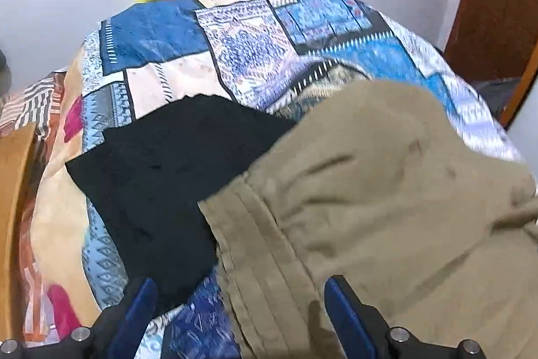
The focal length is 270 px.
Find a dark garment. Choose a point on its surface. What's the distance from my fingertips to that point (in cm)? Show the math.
Where the fingertips would meet: pixel (239, 279), depth ≈ 13.1 cm
Dark garment: pixel (145, 180), depth ≈ 31.1 cm
Forward = object depth − fingertip depth = 31.1 − 13.1 = 18.0 cm
Right of the fingertips ≈ -11.3 cm
Down from the fingertips ≈ -6.9 cm
Straight-line distance = √(forward² + right² + down²) = √(18.0² + (-11.3)² + (-6.9)²) = 22.3 cm
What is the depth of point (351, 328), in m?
0.08
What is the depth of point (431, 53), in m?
0.40
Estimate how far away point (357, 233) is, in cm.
15.8
